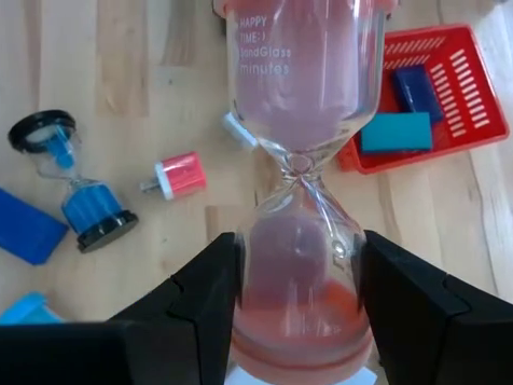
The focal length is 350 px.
Prompt: Let me know the length of the small teal block @ <398, 131>. Answer in centimetres. A rough figure will do.
Response: 6

Prompt: In this image, is the small teal block @ <398, 131> narrower than 2 cm?
Response: Nope

